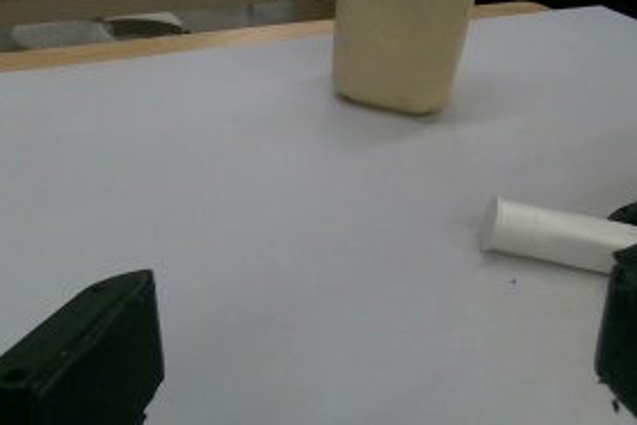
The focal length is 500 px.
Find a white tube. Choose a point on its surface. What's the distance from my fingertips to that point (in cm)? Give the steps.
Where the fingertips would meet: pixel (367, 293), depth ≈ 11.4 cm
White tube: pixel (574, 241), depth ≈ 23.2 cm
Forward = object depth − fingertip depth = 23.2 − 11.4 = 11.8 cm
Right of the fingertips ≈ 10.7 cm
Down from the fingertips ≈ -1.7 cm
Distance = √(forward² + right² + down²) = √(11.8² + 10.7² + (-1.7)²) = 16.0 cm
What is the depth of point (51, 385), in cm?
6.2
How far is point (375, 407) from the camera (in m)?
0.18
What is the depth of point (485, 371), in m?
0.19
